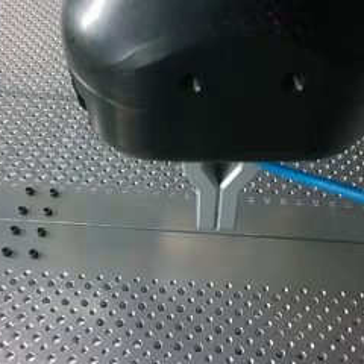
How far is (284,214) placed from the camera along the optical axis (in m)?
0.561

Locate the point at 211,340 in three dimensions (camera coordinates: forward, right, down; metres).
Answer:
(0.458, 0.030, 0.159)

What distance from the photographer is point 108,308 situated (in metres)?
0.474

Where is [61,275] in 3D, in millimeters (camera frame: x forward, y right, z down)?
(500, -131, 102)

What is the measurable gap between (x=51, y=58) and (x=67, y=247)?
383 mm

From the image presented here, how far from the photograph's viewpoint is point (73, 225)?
54.6 cm

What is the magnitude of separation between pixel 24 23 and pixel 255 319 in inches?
26.35

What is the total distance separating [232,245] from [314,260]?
9.3 centimetres

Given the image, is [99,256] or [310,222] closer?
[99,256]

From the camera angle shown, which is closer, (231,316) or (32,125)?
(231,316)

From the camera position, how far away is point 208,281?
0.497 m

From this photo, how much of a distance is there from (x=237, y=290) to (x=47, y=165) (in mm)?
297

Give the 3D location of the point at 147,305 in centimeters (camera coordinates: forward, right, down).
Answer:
(47.7, -3.6, 12.9)

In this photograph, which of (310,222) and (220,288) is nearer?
(220,288)

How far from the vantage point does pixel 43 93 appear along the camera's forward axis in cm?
70.9

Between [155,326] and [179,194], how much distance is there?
0.177m

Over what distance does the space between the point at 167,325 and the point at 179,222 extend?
0.429 feet

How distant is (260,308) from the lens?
477 mm

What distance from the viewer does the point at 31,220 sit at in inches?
21.55

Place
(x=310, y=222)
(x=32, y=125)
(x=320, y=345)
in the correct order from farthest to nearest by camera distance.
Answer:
1. (x=32, y=125)
2. (x=310, y=222)
3. (x=320, y=345)

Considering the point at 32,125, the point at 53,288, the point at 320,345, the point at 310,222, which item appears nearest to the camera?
the point at 320,345

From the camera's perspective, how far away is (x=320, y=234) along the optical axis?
54.2cm

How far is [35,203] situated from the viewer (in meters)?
0.564
